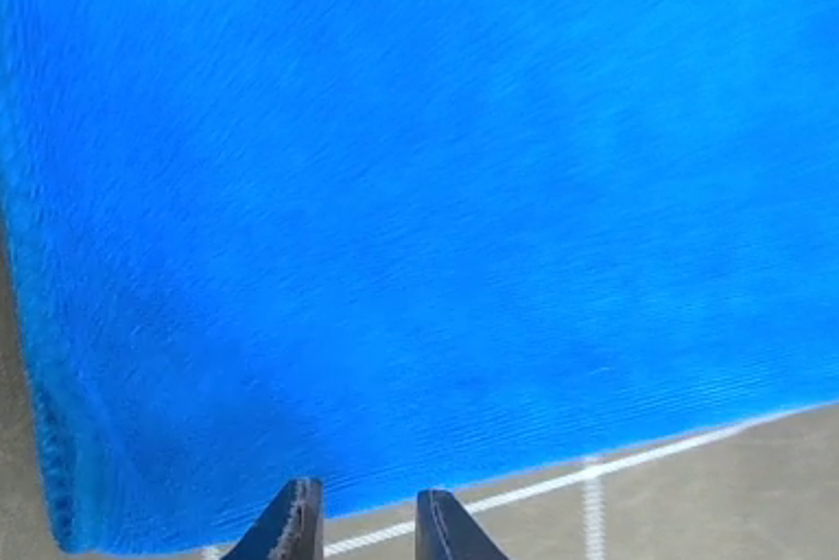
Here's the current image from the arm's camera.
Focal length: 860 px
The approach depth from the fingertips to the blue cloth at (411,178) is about seventy-two millimetres.
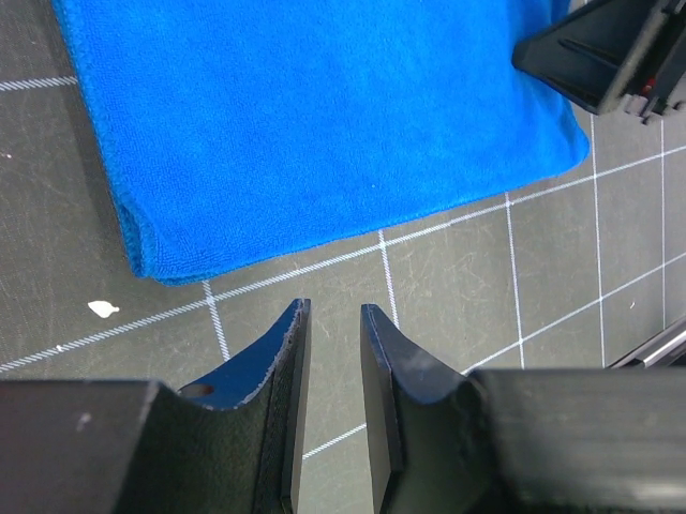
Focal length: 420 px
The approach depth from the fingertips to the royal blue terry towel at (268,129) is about ninety-three millimetres.
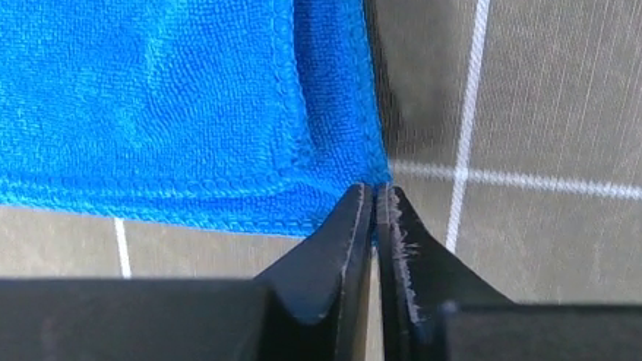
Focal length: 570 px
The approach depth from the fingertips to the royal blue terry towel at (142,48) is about thirty-four millimetres.
